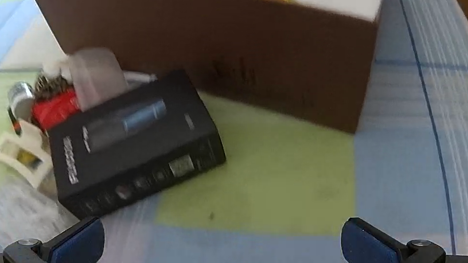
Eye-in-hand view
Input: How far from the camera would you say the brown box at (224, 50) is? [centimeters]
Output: 27.6
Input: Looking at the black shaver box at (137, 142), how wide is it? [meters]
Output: 0.086
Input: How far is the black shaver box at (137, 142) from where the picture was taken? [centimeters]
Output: 26.0
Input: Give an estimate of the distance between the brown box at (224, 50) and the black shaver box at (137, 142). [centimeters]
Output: 9.7
